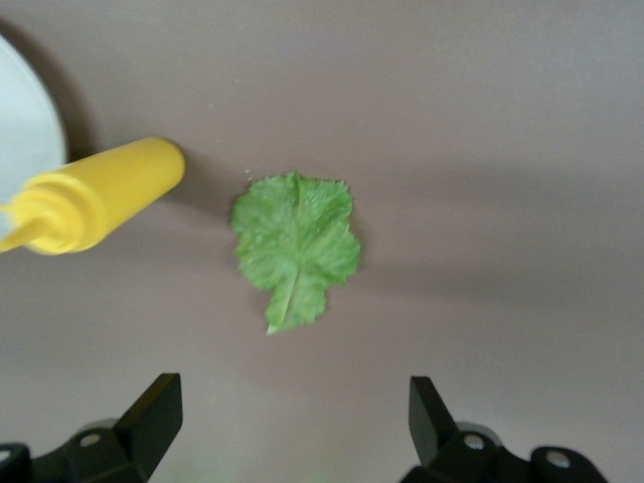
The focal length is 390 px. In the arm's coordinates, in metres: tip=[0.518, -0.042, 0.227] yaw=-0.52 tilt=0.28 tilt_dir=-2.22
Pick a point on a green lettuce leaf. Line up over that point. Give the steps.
Green lettuce leaf: at (295, 245)
Spot straight below the gripper: (317, 226)
Error right in the image ≈ -0.020 m
Error up in the image ≈ -0.017 m
Image right, in the arm's axes = (cos(yaw), sin(yaw)) = (cos(-0.52), sin(-0.52)) = (0.868, -0.497)
Image up, in the arm's axes = (-sin(yaw), cos(yaw)) = (0.497, 0.868)
Move = error right × image right + error up × image up = -0.020 × (0.868, -0.497) + (-0.017) × (0.497, 0.868) = (-0.026, -0.005) m
Target = tip + move = (0.518, -0.042) + (-0.026, -0.005) = (0.492, -0.047) m
Length of the move = √((-0.026)² + (-0.005)²) = 0.026 m
Lined up before moving (within 0.02 m)? 0.026 ≥ 0.02, so no
